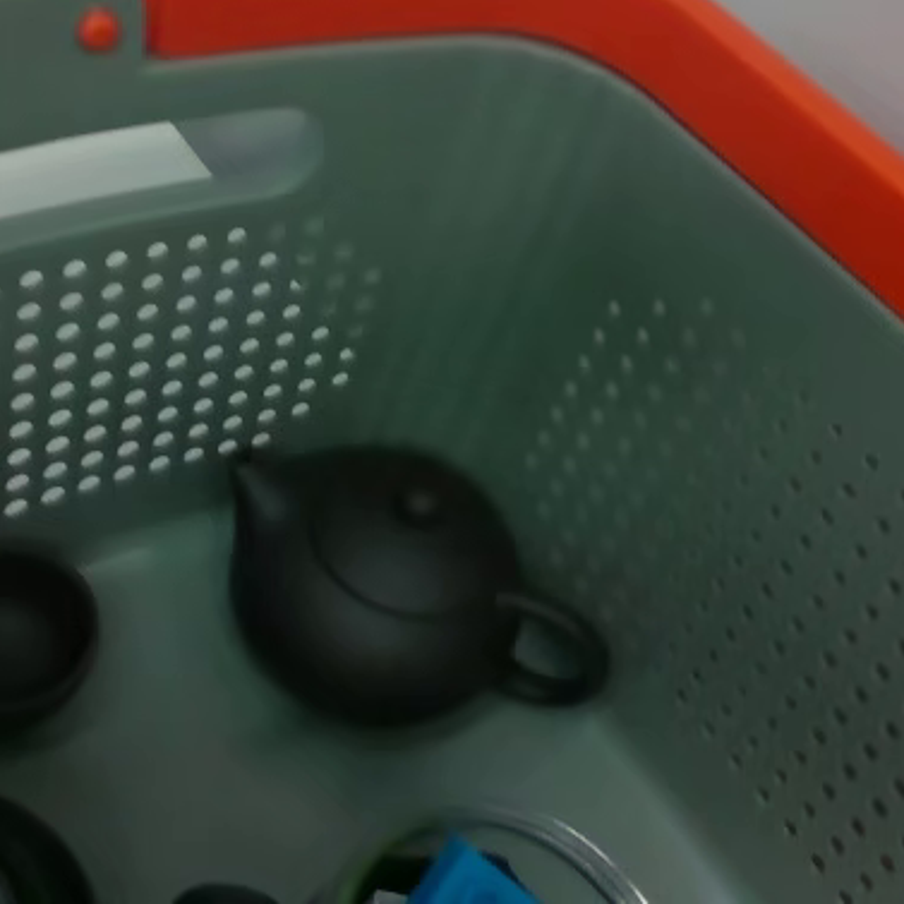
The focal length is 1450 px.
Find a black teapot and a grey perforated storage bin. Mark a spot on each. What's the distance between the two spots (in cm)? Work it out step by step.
Black teapot: pixel (380, 593), depth: about 37.3 cm
Grey perforated storage bin: pixel (567, 245), depth: about 36.9 cm
Offset in the image plane: about 10.1 cm
Depth offset = 37.3 - 36.9 = 0.4 cm
Total distance = sqrt(offset in the image plane^2 + depth offset^2) = sqrt(10.1^2 + 0.4^2) = 10.1 cm
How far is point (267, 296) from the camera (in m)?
0.371
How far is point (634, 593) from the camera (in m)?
0.392
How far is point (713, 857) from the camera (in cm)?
39.3
